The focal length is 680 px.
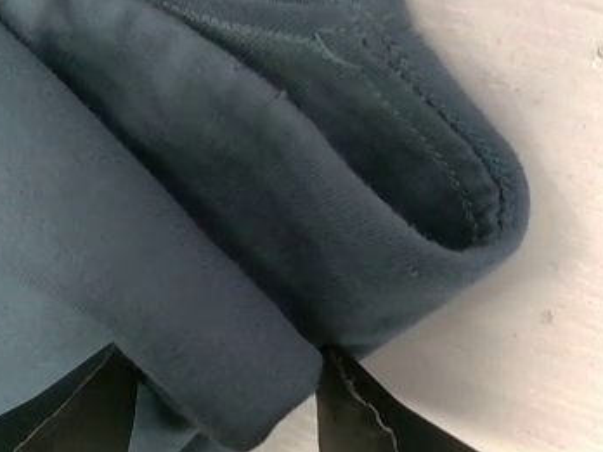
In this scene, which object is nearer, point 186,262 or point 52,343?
point 186,262

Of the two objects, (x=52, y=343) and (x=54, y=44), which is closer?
(x=54, y=44)

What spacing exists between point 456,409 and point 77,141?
0.096m

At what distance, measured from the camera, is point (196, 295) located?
12.7cm

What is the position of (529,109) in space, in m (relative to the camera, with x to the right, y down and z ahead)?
(0.037, -0.019, 0.115)

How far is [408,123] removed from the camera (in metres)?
0.117

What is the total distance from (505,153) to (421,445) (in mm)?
52

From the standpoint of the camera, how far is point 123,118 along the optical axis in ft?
0.428

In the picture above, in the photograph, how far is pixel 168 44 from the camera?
12.0cm

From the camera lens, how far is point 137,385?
141 mm

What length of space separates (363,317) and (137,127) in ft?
0.186

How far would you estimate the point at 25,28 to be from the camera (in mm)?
128

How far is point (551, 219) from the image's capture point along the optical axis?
121 mm

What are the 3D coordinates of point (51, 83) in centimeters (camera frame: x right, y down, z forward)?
(-4.8, -2.7, 12.8)

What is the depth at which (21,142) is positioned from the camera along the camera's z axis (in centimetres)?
12.7

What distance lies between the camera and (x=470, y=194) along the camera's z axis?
0.119 m

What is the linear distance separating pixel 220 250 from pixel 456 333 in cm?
5.0

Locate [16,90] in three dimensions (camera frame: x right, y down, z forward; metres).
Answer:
(-0.054, -0.026, 0.127)

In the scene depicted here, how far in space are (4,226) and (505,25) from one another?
0.097 m
